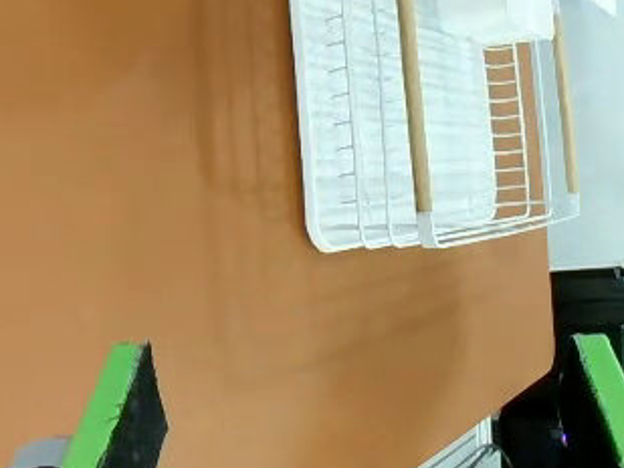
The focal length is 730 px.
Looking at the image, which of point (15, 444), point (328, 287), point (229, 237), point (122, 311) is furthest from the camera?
point (328, 287)

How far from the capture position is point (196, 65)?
0.576m

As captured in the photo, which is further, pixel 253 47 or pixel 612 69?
pixel 612 69

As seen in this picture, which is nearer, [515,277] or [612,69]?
[515,277]

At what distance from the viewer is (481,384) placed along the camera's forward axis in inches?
38.79

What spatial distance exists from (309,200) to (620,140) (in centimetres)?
152.6

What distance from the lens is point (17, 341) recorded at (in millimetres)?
440

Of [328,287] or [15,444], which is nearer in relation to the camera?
[15,444]

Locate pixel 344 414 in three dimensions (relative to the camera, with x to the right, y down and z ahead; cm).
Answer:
(3.1, 18.2, 71.9)

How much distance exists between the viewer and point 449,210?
912 mm

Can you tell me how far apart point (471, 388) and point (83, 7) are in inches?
27.65

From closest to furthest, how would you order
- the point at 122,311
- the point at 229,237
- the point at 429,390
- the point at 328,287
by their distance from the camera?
1. the point at 122,311
2. the point at 229,237
3. the point at 328,287
4. the point at 429,390

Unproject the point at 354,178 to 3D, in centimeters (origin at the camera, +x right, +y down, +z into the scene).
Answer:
(4.3, -5.6, 73.5)

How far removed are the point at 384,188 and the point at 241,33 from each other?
0.223 meters

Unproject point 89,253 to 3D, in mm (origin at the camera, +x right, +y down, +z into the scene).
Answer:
(-153, 15, 491)

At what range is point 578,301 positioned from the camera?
2223 millimetres

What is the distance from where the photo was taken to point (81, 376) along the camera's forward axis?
1.560ft

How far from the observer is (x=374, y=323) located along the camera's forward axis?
77.0 cm

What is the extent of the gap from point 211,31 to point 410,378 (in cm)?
45.3

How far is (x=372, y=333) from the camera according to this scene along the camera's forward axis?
30.10 inches

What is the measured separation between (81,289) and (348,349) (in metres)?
0.321

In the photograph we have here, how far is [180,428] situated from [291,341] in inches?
5.88

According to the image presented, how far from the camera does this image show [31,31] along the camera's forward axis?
0.454m
